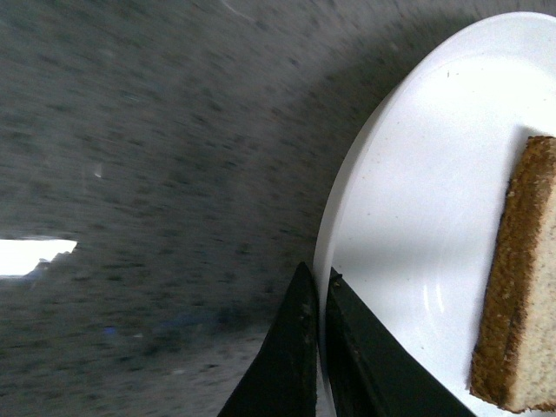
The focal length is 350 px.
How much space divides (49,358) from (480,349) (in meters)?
0.157

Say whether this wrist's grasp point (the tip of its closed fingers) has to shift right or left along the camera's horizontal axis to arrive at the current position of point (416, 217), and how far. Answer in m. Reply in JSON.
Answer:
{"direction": "right", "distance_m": 0.040}

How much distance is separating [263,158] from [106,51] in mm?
53

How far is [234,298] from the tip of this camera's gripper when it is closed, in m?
0.029

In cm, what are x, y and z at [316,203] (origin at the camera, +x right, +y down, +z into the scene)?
(1.4, -0.4, 12.4)

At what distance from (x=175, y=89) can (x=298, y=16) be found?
0.160 ft

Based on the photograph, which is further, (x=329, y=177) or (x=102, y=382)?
(x=329, y=177)

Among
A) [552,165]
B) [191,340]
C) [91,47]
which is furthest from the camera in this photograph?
[552,165]

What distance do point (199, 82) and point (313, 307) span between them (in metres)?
0.071

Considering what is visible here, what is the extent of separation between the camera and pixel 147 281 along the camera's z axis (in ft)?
0.333

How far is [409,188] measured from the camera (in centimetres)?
12.3

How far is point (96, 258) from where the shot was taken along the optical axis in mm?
95

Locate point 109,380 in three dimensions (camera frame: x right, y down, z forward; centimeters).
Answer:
(-4.9, 4.9, 10.0)

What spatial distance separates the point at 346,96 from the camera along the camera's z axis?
12.4cm

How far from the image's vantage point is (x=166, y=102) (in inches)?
3.86

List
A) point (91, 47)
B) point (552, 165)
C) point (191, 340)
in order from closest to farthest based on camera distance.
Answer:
point (91, 47)
point (191, 340)
point (552, 165)

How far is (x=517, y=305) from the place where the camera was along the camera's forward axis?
5.33 inches

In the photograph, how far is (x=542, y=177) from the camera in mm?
138

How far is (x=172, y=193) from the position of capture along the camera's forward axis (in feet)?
0.334

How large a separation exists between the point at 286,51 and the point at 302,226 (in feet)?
0.192

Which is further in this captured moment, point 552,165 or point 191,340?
point 552,165

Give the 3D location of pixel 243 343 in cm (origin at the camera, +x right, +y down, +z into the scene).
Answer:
(-1.2, 4.4, 11.8)

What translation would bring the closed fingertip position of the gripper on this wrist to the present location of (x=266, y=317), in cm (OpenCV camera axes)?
(-1.4, 1.8, 1.9)

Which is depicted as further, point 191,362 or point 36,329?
point 191,362

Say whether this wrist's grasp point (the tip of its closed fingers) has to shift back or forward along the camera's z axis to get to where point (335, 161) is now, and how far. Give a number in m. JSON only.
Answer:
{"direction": "forward", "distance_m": 0.023}

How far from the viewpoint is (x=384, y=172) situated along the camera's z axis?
118 millimetres

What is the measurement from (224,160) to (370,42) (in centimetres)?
7.1
